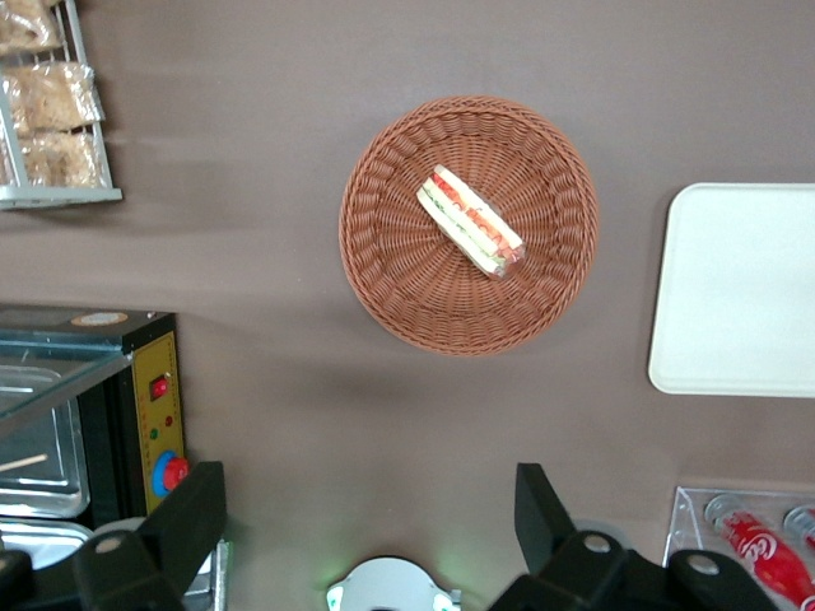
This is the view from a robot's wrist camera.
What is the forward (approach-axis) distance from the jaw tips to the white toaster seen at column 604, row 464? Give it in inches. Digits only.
Not in the image

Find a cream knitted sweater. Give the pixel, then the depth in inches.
Not in the image

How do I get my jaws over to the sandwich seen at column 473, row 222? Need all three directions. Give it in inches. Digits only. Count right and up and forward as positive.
[3.1, 3.4, 14.5]

